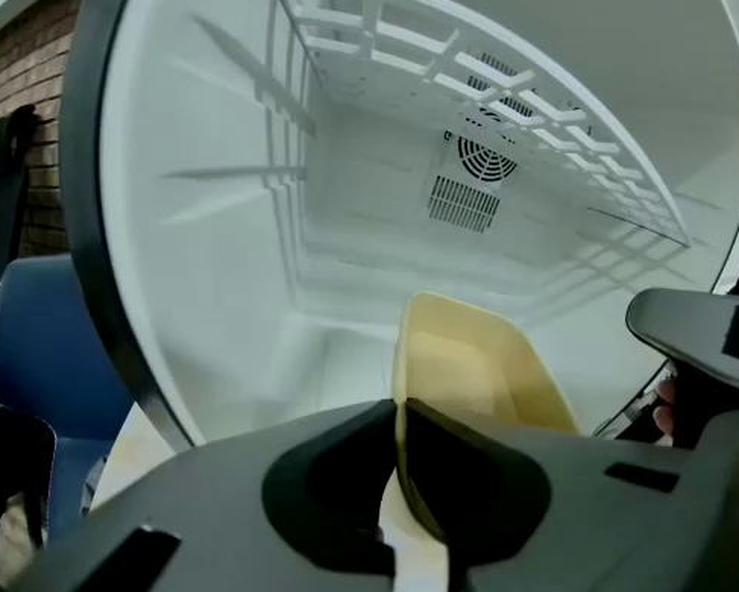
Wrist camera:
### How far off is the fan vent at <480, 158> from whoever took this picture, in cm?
about 20.9 cm

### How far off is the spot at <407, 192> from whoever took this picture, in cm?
about 23.8 cm

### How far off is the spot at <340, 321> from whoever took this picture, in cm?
about 30.9 cm

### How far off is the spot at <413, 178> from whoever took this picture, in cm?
about 23.0 cm

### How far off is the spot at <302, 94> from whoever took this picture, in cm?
about 11.8 cm

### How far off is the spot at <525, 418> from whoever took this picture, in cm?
about 13.6 cm

